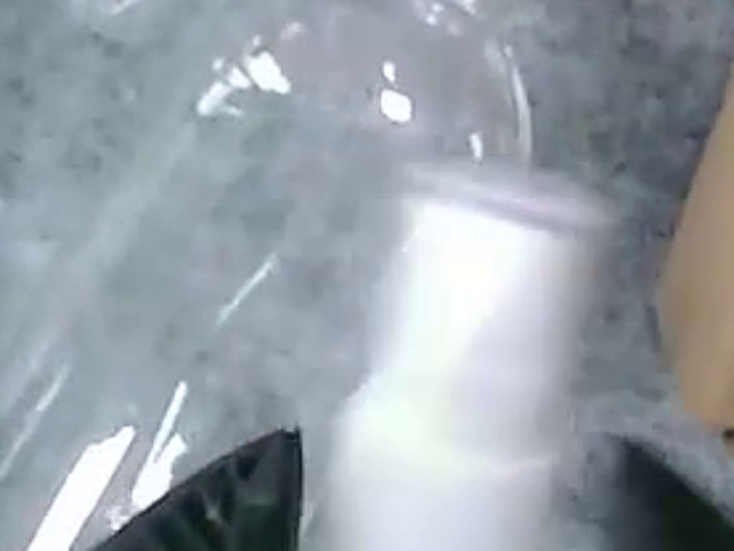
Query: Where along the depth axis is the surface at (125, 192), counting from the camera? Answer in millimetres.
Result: 161mm
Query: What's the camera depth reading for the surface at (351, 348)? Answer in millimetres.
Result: 160mm
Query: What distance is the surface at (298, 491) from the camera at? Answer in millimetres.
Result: 132mm
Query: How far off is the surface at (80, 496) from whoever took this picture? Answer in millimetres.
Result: 171mm
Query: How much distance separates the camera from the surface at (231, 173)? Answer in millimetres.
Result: 158mm
